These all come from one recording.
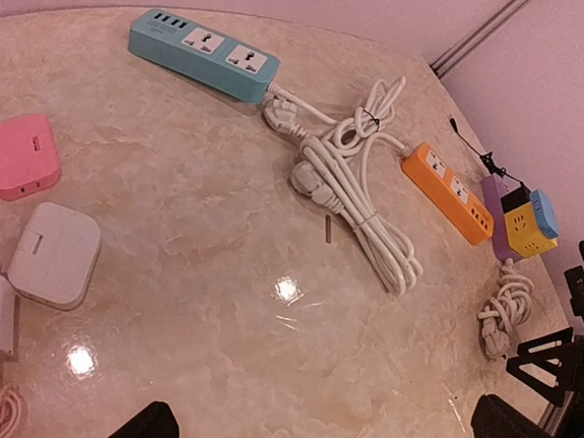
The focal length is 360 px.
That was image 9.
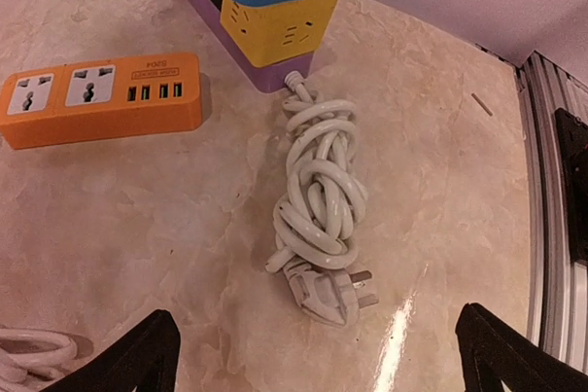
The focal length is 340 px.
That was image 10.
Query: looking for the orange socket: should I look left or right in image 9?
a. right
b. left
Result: a
